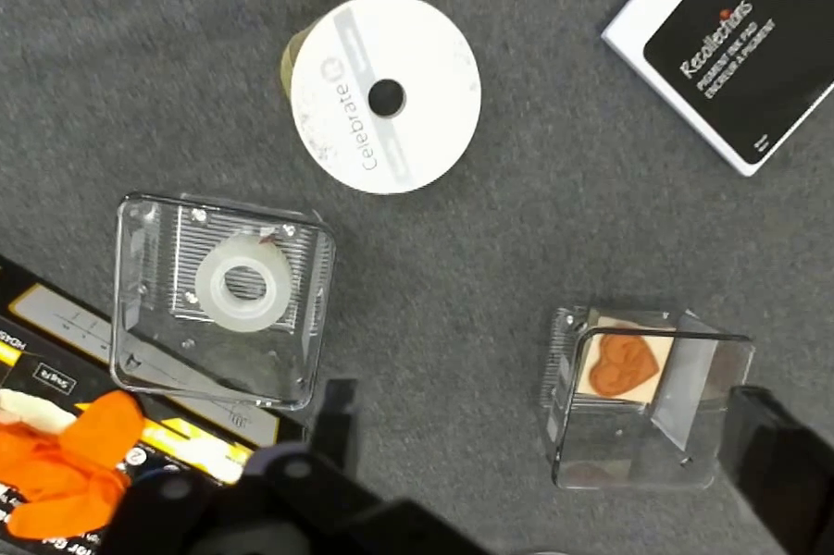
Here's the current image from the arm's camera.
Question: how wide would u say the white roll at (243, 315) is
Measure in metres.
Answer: 0.054 m

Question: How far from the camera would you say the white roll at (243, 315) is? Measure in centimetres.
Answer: 39.8 cm

